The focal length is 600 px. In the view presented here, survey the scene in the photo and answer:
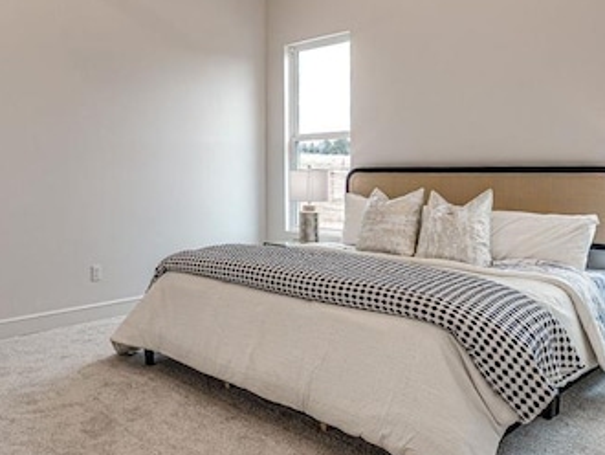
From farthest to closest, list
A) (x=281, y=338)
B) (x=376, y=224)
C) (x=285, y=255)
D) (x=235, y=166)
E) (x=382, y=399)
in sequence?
1. (x=235, y=166)
2. (x=376, y=224)
3. (x=285, y=255)
4. (x=281, y=338)
5. (x=382, y=399)

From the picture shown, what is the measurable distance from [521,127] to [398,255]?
1.21 metres

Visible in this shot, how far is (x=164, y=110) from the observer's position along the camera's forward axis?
481 centimetres

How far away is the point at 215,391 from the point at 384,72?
2.81 meters

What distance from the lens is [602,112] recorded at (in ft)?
12.5

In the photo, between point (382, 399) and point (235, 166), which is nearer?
point (382, 399)

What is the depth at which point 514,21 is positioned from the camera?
4.08 meters

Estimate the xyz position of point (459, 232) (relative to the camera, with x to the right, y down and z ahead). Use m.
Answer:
(0.90, 0.01, 3.70)

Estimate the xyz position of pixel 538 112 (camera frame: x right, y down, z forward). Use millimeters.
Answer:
(1493, -753, 4053)

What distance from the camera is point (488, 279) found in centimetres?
287

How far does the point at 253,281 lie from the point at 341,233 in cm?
202

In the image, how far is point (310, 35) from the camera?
522cm

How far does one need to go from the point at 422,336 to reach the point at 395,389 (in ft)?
0.73

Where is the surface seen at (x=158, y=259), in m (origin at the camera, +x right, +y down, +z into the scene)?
(-1.20, 0.26, 4.89)

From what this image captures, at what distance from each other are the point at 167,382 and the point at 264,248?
944 millimetres

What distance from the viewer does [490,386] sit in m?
2.30

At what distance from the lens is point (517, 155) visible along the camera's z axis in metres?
4.16

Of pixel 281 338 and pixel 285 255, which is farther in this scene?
pixel 285 255

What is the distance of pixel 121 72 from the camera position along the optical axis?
4491 millimetres

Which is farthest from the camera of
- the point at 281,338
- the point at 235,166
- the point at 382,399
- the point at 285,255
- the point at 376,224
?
the point at 235,166

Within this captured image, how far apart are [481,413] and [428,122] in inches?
106

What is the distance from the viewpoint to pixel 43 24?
4.00 m
